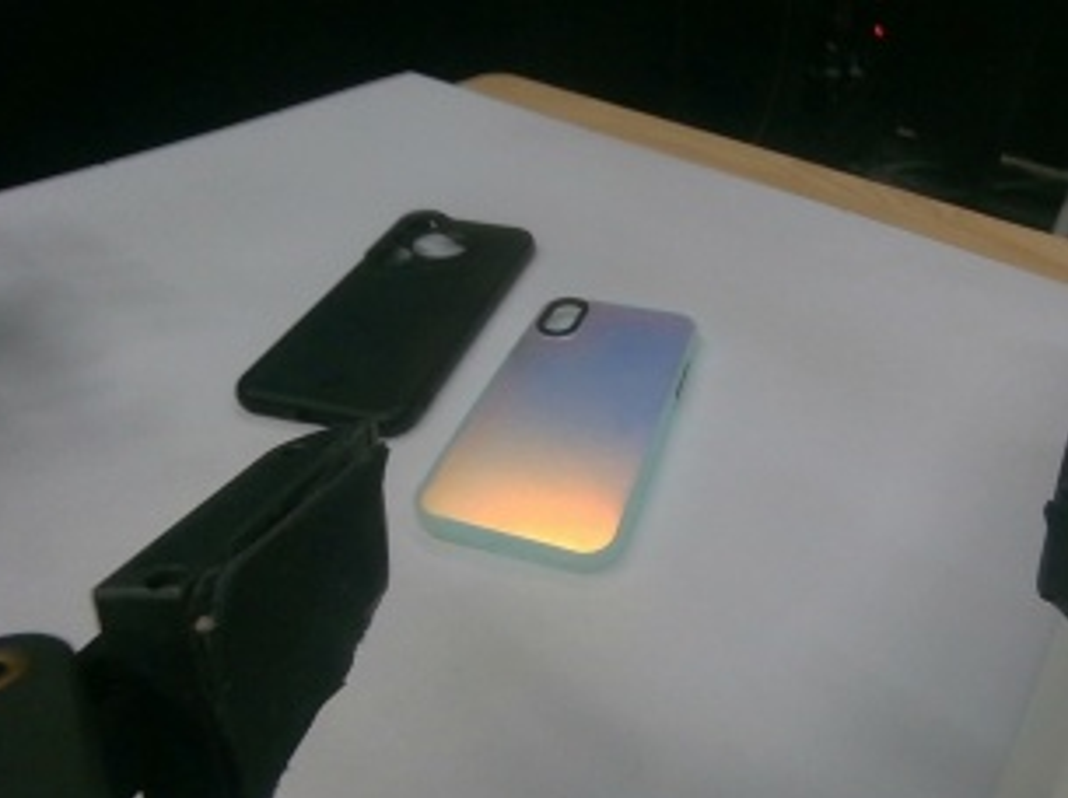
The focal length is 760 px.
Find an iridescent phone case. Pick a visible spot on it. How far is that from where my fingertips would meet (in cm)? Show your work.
Where the fingertips would meet: pixel (696, 463), depth: about 11.2 cm
Iridescent phone case: pixel (572, 428), depth: about 29.2 cm
Forward = object depth - fingertip depth = 29.2 - 11.2 = 18.0 cm
Right of the fingertips: about -3.3 cm
Down from the fingertips: about -0.3 cm
Straight-line distance = sqrt(forward^2 + right^2 + down^2) = sqrt(18.0^2 + (-3.3)^2 + (-0.3)^2) = 18.3 cm
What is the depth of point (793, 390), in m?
0.325
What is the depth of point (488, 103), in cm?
58.2
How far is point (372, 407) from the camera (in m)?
0.298
